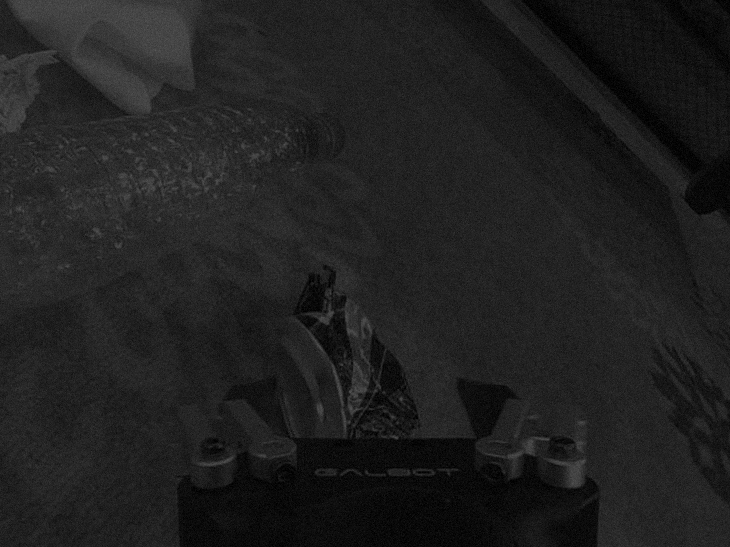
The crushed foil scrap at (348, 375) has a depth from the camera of eight inches.
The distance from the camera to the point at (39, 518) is seven inches.
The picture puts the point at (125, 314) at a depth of nine inches.
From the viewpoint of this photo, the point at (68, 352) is eight inches away.
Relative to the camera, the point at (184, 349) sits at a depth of nine inches.
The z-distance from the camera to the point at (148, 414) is eight inches.
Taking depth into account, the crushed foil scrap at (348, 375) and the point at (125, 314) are four inches apart.
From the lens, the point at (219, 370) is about ten inches away.
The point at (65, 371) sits eight inches from the camera.
